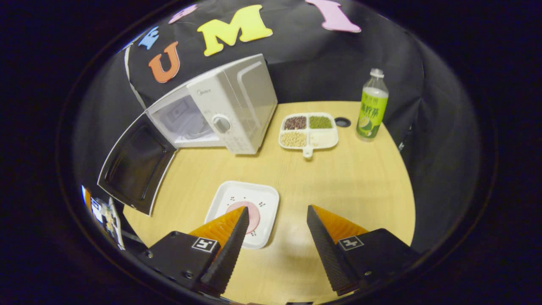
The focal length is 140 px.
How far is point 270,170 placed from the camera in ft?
1.02

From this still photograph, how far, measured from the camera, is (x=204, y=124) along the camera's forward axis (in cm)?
43.1

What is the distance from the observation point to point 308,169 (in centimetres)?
28.7

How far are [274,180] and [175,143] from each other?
1.473 feet

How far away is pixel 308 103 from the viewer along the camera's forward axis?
0.49m

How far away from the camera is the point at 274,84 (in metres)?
0.49

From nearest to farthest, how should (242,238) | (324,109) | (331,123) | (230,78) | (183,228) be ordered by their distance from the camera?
1. (242,238)
2. (230,78)
3. (183,228)
4. (331,123)
5. (324,109)

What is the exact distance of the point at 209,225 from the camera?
0.09 metres

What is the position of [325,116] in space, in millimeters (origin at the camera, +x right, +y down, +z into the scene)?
(171, -139, 390)

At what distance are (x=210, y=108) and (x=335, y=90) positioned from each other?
1.632ft

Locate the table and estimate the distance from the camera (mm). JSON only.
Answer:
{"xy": [360, 178], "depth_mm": 236}

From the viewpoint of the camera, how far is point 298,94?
517mm

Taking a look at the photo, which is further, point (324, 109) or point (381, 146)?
point (324, 109)

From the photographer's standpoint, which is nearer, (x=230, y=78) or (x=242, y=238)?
(x=242, y=238)

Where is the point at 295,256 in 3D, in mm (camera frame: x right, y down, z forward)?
(40, 196, 167)

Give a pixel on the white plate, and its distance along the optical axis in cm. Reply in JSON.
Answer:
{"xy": [266, 212], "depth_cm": 23.4}

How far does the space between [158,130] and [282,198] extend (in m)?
0.52

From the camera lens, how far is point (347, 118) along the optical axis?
0.37 m

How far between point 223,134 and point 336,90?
49.1cm
